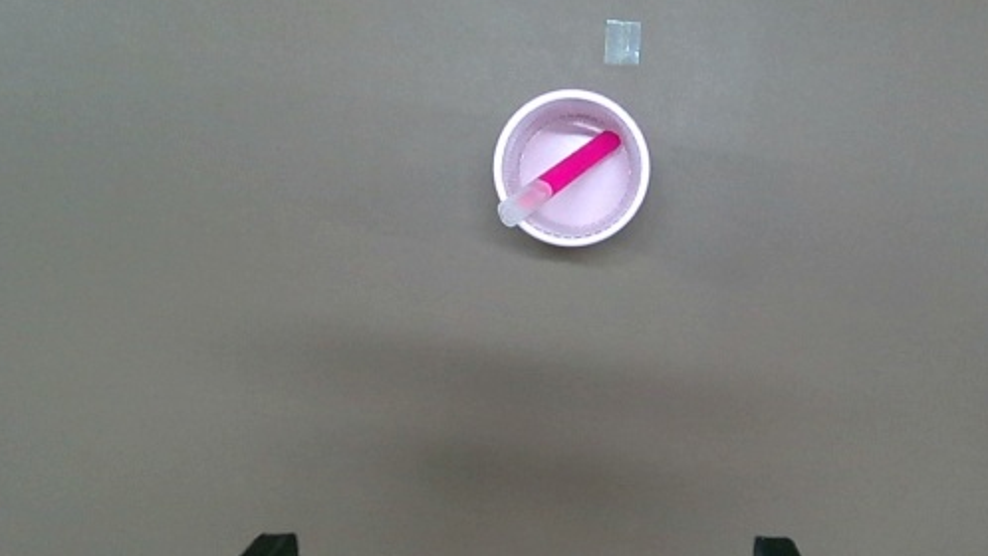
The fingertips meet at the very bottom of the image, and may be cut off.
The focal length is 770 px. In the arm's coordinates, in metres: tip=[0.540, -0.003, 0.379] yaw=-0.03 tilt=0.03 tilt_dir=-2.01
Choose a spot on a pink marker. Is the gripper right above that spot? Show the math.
Pink marker: at (520, 205)
Where the gripper would land: (569, 289)
Gap right in the picture ≈ -0.024 m
Gap up in the picture ≈ 0.062 m
Picture right, in the arm's axes = (cos(yaw), sin(yaw)) = (cos(-0.03), sin(-0.03)) = (1.000, -0.030)
Picture up, in the arm's axes = (-sin(yaw), cos(yaw)) = (0.030, 1.000)
Move = gap right × picture right + gap up × picture up = -0.024 × (1.000, -0.030) + 0.062 × (0.030, 1.000) = (-0.022, 0.063) m
Goal = tip + move = (0.540, -0.003) + (-0.022, 0.063) = (0.518, 0.060) m
Length of the move = √((-0.022)² + 0.063²) = 0.067 m
Lined up (within 0.02 m)? 0.067 ≥ 0.02, so no
